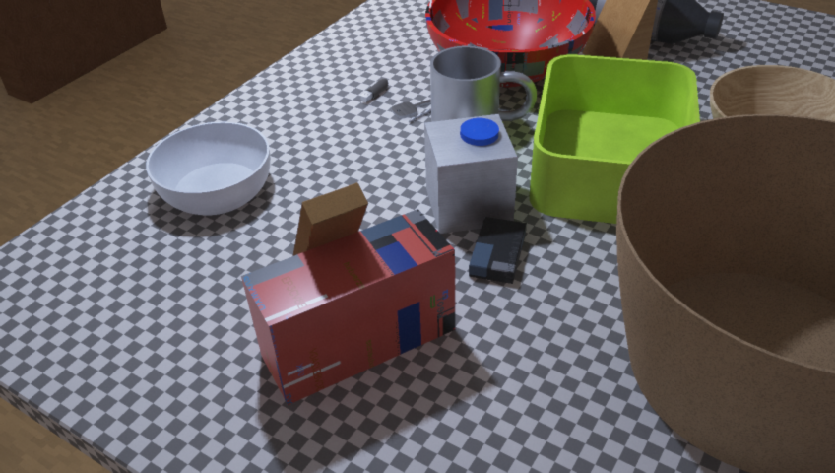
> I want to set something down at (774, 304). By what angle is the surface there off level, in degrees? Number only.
0
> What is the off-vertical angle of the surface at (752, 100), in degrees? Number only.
29
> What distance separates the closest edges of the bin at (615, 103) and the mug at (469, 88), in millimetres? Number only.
7
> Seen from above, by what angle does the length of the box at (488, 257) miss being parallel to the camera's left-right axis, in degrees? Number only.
75
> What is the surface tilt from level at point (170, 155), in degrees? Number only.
75
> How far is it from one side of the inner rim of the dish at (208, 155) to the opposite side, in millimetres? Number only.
108
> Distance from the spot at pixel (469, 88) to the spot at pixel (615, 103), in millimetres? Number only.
172
